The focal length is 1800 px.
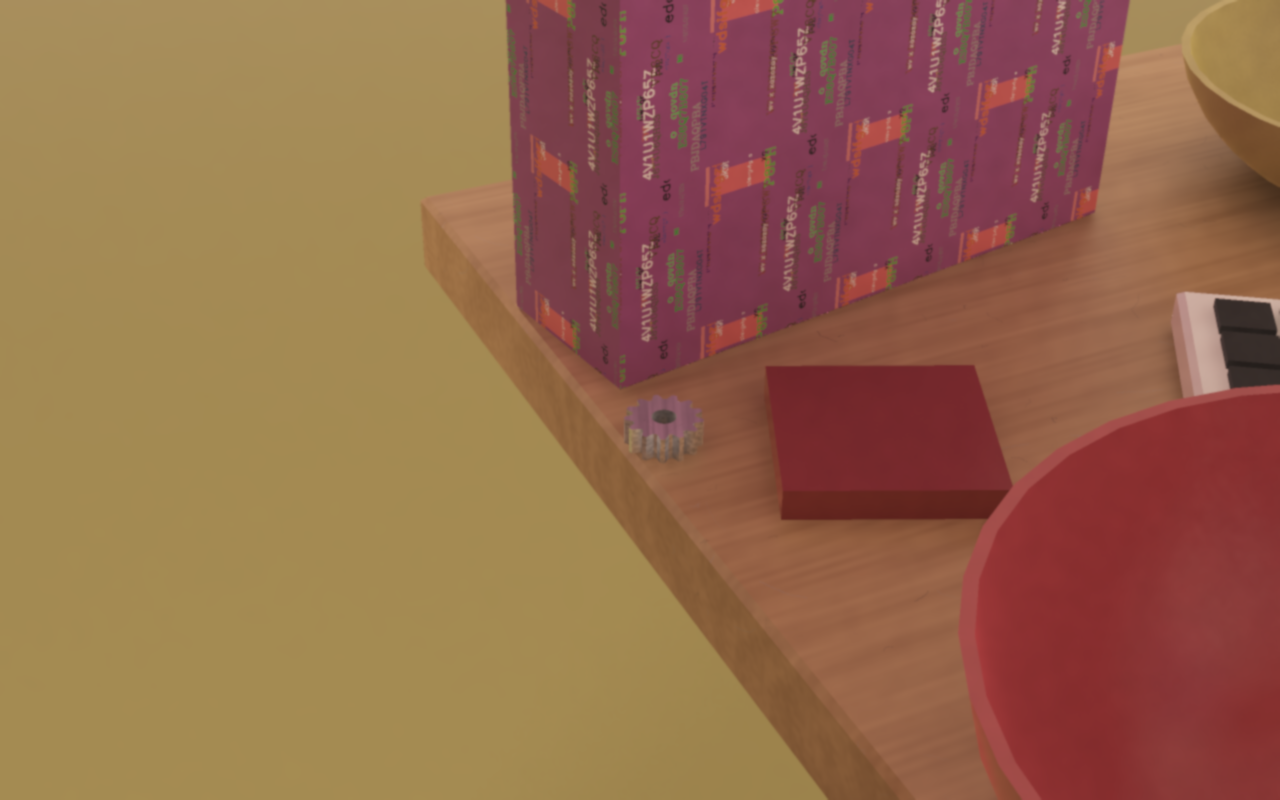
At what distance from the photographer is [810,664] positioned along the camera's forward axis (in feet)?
1.391

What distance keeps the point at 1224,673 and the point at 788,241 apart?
193 millimetres

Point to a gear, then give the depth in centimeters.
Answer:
[663, 428], 49.1 centimeters

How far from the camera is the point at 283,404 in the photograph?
5.943 ft

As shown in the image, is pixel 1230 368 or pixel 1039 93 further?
pixel 1039 93

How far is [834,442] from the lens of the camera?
0.483 meters

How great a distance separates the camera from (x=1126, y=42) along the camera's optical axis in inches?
102.79

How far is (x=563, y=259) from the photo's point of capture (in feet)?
1.719

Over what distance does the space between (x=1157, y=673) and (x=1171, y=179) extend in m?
0.293

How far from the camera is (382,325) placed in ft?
6.365

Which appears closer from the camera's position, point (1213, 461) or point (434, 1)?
point (1213, 461)

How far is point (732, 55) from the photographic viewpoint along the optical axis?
48.5 cm

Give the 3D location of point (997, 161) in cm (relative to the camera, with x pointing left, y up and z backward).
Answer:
(-11.4, 7.6, -57.1)

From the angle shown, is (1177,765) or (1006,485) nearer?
(1177,765)

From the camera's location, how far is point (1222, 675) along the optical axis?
15.58 inches

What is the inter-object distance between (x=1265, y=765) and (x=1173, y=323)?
0.622 feet

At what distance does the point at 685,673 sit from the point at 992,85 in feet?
3.242

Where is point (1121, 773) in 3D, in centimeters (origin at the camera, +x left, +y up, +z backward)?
(-10.0, -7.8, -37.4)
